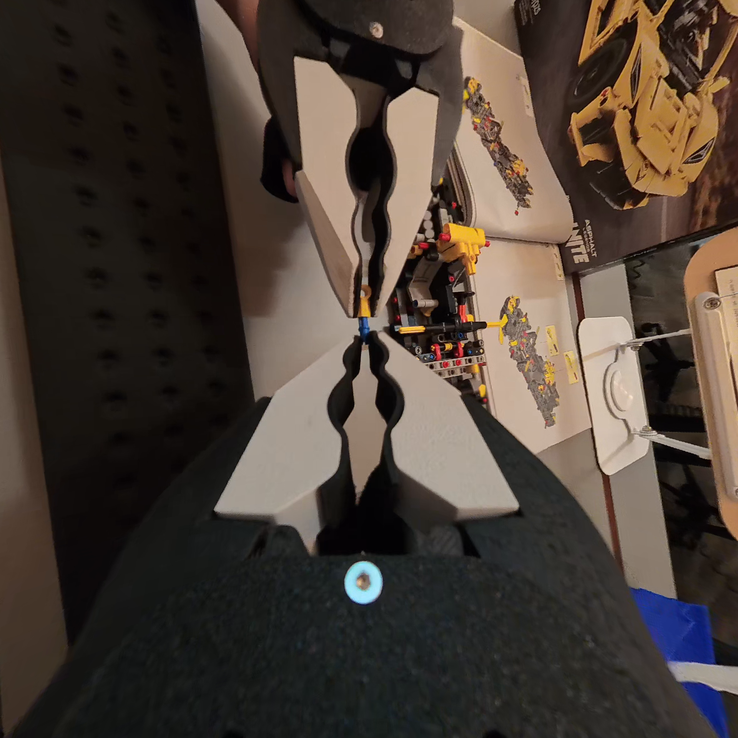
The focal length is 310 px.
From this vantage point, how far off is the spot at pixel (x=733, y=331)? 31.3 cm
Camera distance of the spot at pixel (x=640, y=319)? 209.5 cm
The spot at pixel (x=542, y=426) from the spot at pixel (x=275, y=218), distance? 36.5 cm
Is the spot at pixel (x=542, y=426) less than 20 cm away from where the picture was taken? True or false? false
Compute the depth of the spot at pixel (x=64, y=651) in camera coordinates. 15.9 cm
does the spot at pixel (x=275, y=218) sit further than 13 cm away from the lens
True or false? true
